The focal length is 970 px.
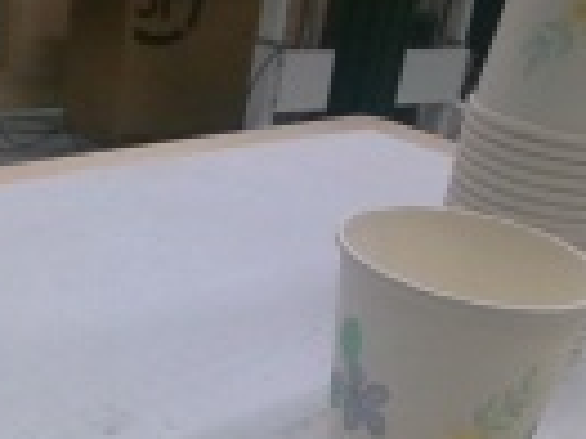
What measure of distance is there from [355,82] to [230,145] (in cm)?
101.7

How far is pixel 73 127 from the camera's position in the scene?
2.931m

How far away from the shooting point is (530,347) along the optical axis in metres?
0.241

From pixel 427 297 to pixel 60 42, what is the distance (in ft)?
9.743

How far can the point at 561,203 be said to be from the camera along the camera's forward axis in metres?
0.373

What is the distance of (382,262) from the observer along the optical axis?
288 mm

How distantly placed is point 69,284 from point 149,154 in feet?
0.651

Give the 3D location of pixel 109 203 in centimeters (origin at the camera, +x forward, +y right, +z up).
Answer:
(49.8, -9.4, 0.7)

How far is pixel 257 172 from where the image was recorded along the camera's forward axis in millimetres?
587

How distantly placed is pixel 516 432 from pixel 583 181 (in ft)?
0.461

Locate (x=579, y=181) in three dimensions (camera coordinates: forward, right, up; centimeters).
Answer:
(37.0, 10.6, 1.3)

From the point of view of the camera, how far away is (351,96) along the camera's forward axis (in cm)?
163.5

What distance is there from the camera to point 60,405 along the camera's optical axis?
31.1 centimetres

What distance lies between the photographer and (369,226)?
0.925 feet

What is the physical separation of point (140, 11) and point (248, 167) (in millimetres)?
2197

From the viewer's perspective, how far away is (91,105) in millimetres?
2852

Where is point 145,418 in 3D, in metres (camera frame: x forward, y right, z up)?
(0.312, -0.048, -0.065)

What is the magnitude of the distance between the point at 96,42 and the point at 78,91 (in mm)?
175
